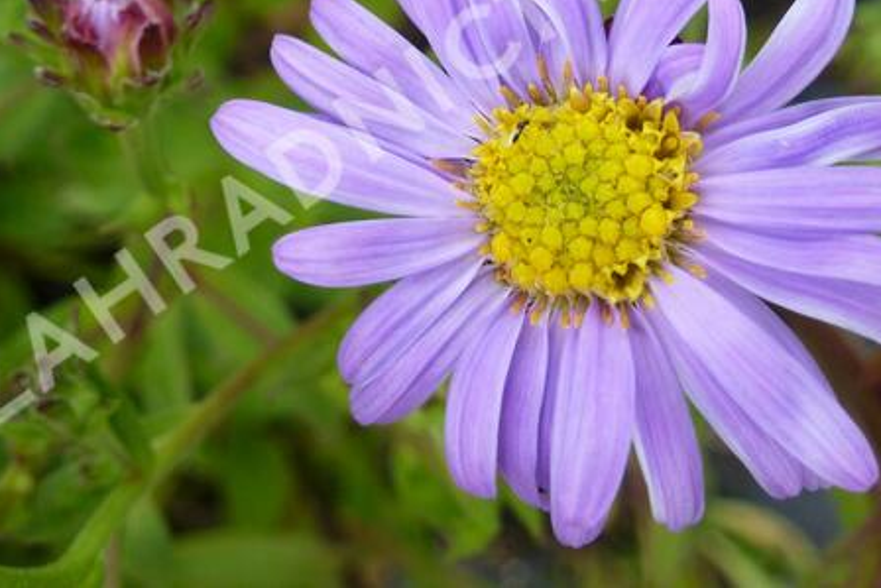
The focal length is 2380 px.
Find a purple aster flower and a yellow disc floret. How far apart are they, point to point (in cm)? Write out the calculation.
Purple aster flower: at (602, 209), depth ~ 13.9 cm
Yellow disc floret: at (585, 193), depth ~ 13.9 cm
Difference across the image ~ 0.1 cm
Depth difference = 13.9 - 13.9 = 0.0 cm
Distance = sqrt(difference across the image**2 + depth difference**2) = sqrt(0.1**2 + 0.0**2) = 0.1 cm
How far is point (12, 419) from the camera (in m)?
0.15
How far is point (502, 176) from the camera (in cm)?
14.0
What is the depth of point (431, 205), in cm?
13.7
